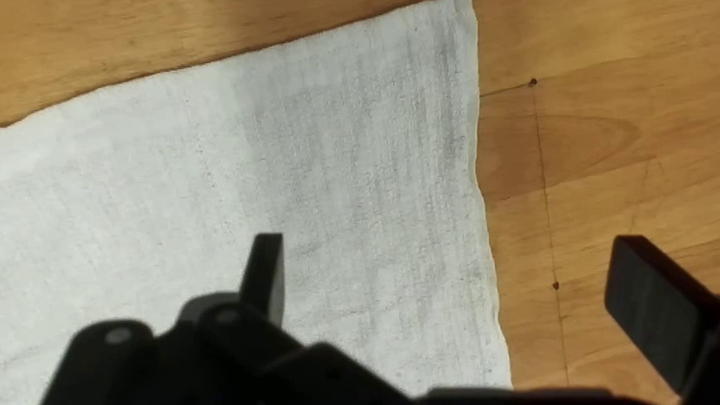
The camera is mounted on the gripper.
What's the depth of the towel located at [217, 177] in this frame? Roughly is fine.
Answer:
Roughly 0.37 metres.
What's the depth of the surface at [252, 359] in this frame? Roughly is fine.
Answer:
Roughly 0.10 metres.
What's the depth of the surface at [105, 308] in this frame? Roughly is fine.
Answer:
Roughly 0.39 metres.
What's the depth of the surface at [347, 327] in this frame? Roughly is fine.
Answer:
Roughly 0.43 metres.
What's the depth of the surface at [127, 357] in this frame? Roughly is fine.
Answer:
Roughly 0.10 metres.
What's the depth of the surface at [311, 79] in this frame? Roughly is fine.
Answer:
Roughly 0.36 metres.
